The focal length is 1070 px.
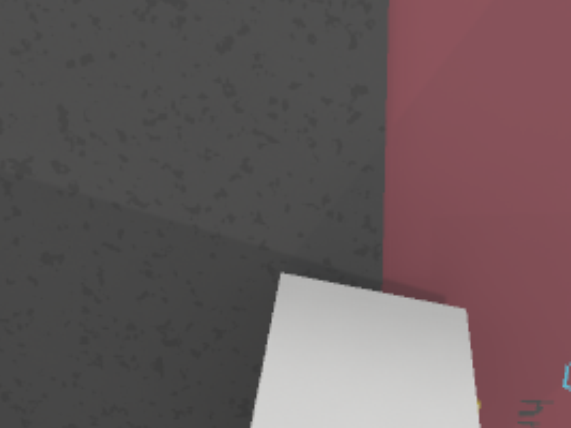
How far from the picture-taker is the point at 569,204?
0.646ft

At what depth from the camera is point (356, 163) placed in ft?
0.641

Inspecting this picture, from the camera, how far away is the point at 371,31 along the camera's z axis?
185 mm

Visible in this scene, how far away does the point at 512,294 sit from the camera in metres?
0.206

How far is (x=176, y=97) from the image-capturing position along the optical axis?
0.193 m

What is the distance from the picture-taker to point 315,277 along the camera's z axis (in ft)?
0.676

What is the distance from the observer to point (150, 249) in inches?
8.13

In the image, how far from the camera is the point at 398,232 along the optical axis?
0.202m

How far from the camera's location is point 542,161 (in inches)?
7.63
